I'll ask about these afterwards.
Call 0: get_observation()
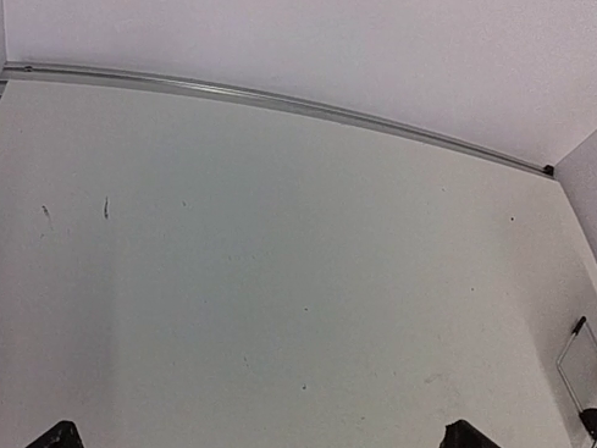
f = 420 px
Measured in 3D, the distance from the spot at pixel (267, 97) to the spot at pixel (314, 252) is 271 mm.
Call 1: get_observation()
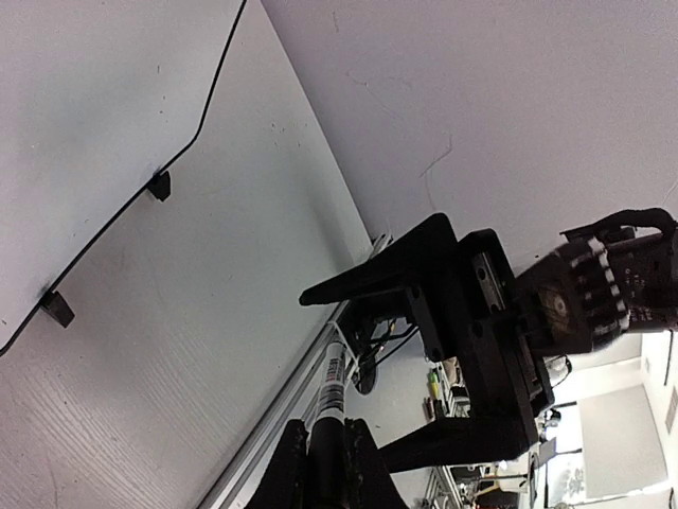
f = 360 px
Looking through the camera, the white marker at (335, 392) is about 127 mm away.
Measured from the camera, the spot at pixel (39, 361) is 199 mm away.
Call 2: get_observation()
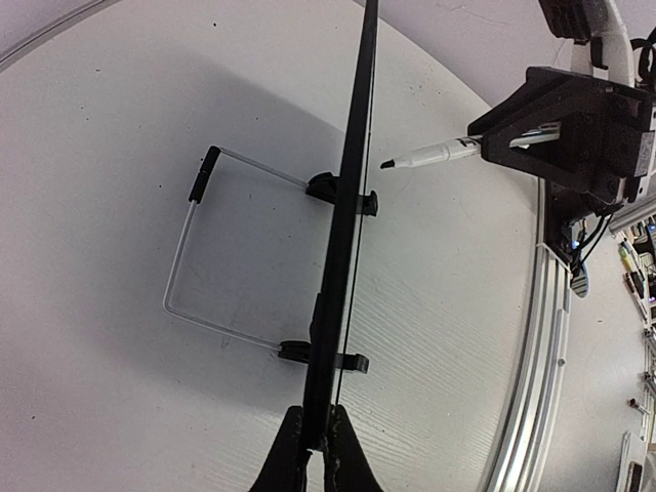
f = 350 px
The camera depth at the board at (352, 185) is 90 mm.
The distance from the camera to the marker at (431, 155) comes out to 162 mm.
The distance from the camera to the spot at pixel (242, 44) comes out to 387 mm.
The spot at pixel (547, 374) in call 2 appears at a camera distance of 369 mm.
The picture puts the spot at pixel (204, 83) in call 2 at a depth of 341 mm.
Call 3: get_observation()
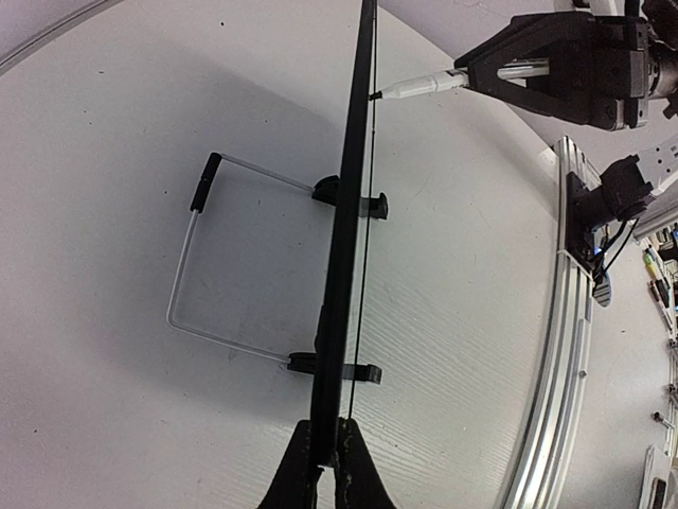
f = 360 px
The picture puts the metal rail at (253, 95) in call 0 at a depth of 594 mm.
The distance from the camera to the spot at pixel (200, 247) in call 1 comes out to 368 mm.
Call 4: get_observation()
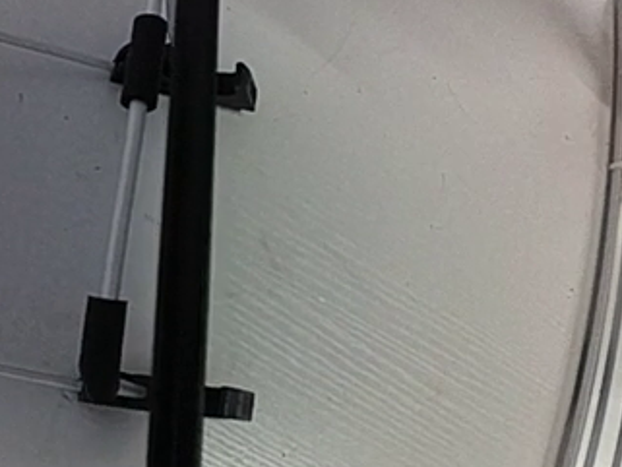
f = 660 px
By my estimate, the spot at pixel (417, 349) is 352 mm from the camera.
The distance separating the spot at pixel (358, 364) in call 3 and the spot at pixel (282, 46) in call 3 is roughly 380 mm.
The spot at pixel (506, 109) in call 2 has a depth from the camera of 165 mm.
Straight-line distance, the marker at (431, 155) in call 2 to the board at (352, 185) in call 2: 91 mm.
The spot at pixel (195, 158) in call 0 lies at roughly 471 mm from the camera.
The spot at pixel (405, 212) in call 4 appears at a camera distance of 376 mm.
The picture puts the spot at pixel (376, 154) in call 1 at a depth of 683 mm.
